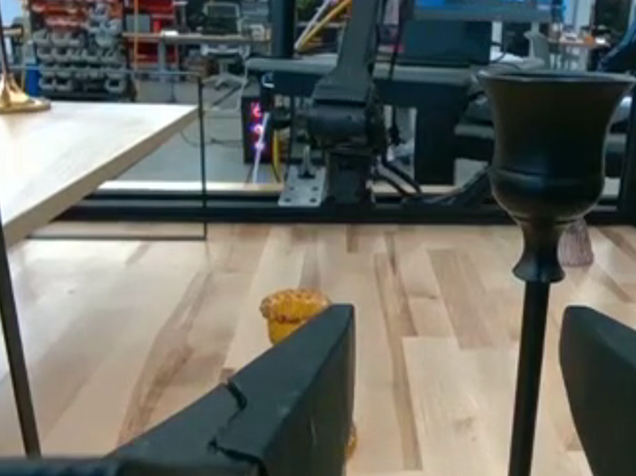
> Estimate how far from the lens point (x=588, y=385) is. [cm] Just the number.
9.0
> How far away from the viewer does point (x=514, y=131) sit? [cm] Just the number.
12.9
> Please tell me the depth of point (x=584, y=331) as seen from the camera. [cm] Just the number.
9.2
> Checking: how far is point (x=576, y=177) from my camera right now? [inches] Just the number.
5.0
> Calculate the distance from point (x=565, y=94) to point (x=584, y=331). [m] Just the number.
0.051
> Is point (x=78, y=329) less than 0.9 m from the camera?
yep
